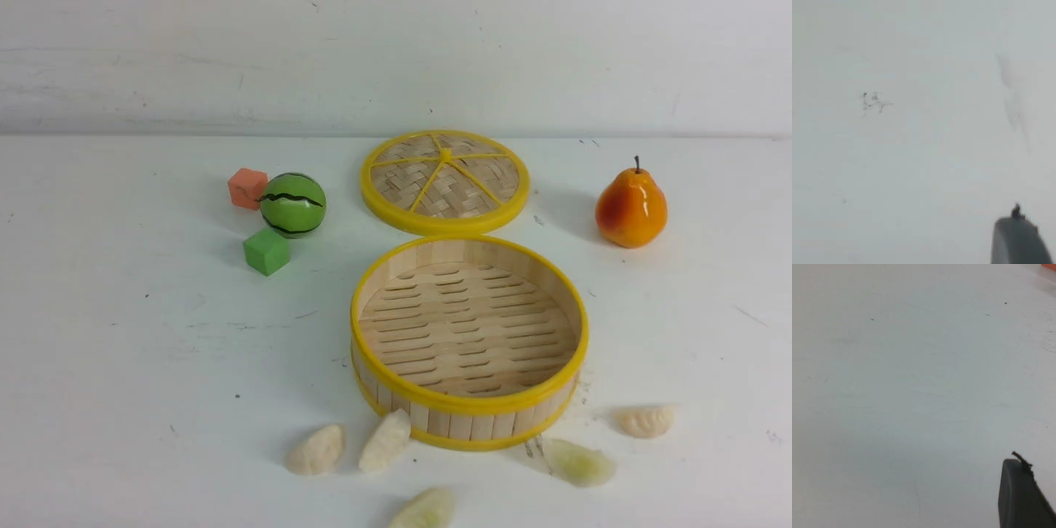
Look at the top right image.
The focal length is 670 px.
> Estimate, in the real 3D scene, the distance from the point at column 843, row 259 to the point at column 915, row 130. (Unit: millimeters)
Close to 75 mm.
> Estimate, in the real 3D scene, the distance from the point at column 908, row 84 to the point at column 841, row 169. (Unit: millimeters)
Close to 62 mm.
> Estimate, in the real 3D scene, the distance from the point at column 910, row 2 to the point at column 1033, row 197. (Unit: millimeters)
Close to 143 mm.
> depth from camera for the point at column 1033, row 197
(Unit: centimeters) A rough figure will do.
Close to 29 cm.
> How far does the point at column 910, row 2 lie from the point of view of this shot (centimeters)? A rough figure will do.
Roughly 38 cm.
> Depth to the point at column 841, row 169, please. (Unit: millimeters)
291 mm or so.
